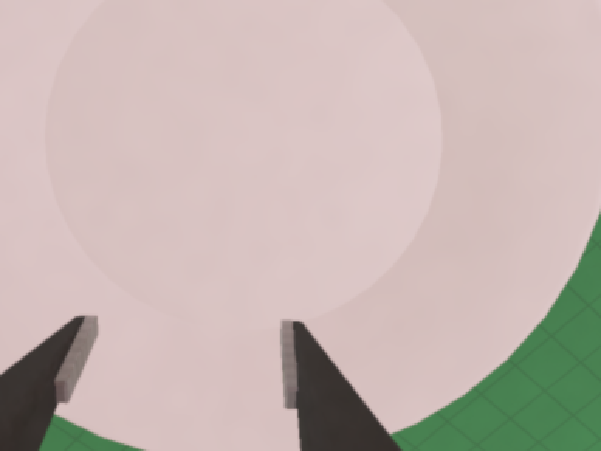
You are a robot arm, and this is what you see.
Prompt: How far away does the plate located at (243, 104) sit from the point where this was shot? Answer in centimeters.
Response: 20.8 cm or so.

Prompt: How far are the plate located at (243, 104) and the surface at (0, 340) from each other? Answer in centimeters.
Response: I'd say 13.7 cm.

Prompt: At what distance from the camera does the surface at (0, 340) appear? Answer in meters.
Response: Somewhere near 0.223 m.

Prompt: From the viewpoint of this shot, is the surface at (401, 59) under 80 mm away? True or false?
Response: false

